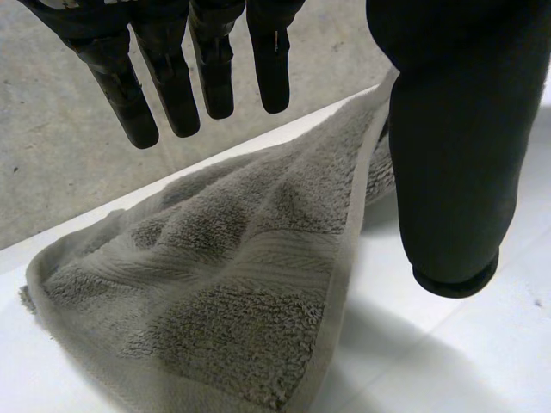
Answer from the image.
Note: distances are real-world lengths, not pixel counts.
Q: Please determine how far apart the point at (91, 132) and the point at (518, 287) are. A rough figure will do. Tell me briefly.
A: Straight line: 23 inches.
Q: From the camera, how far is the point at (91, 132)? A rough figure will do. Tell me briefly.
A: 21 inches, roughly.
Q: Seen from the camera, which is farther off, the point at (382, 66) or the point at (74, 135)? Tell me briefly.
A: It's the point at (382, 66).
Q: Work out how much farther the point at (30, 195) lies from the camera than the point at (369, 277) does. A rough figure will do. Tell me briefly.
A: Approximately 7 inches.
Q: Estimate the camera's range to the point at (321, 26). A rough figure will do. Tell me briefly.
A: I'd say 27 inches.
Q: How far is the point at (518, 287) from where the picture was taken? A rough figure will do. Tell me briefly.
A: Its depth is about 12 inches.
